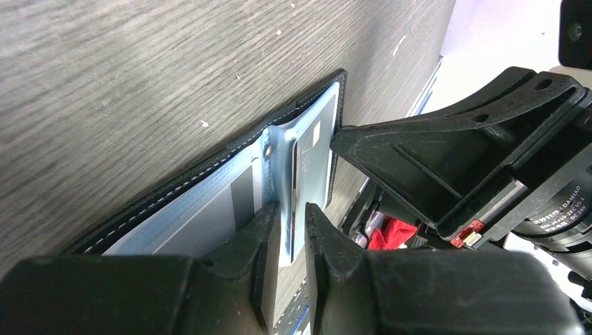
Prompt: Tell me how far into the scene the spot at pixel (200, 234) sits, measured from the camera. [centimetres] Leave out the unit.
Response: 10.6

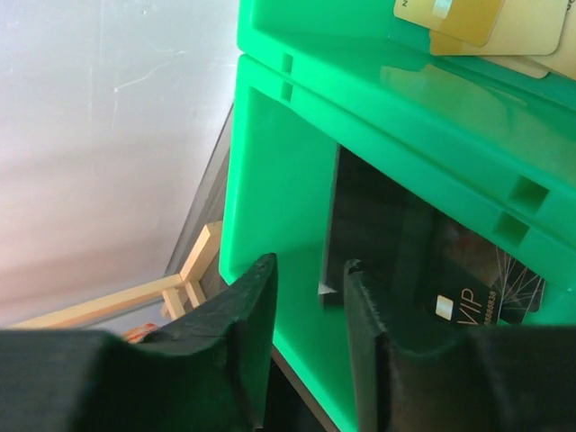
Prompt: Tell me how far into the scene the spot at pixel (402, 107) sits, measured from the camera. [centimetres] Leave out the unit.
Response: 9.7

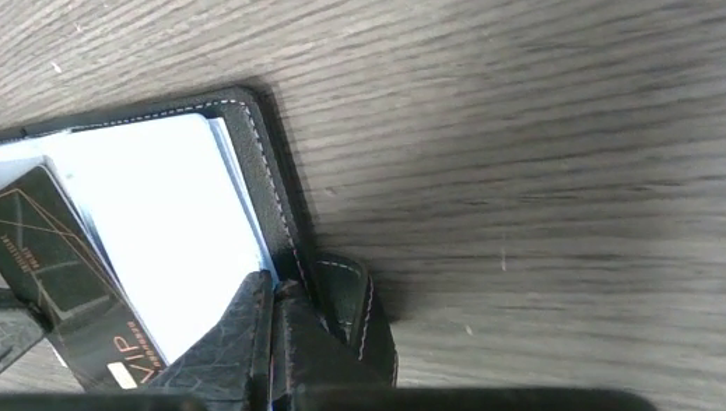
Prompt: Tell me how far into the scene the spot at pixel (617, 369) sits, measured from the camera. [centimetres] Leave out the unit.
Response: 11.6

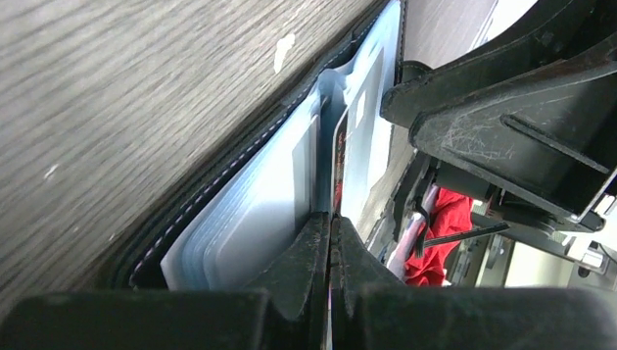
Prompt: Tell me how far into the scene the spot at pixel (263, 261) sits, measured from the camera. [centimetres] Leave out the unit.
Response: 11.3

